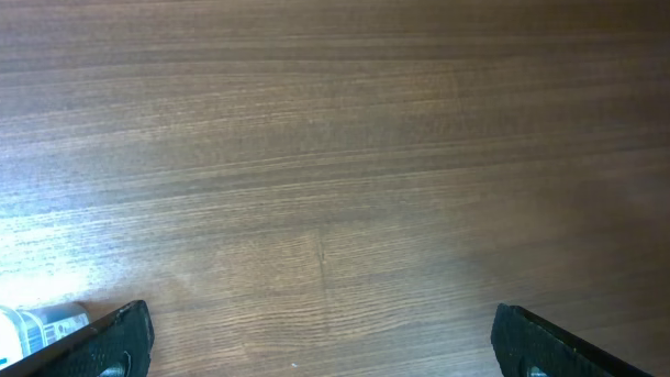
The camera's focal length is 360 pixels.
The container at column 28, row 323 — depth in centimeters? Just the number. -> 23.6
The spot at pixel column 189, row 169 — depth in centimeters? Just the number. -> 32.6
The spot at pixel column 319, row 284 — depth in centimeters? Just the number. -> 32.3
The spot at pixel column 168, row 362 — depth in centimeters? Just the number. -> 29.5
The spot at pixel column 241, row 280 — depth in centimeters? Just the number. -> 31.5
The spot at pixel column 439, row 10 — depth in centimeters? Just the number. -> 39.4
Depth to the spot at pixel column 288, row 131, please. (Unit: centimeters) Just the number. -> 34.5
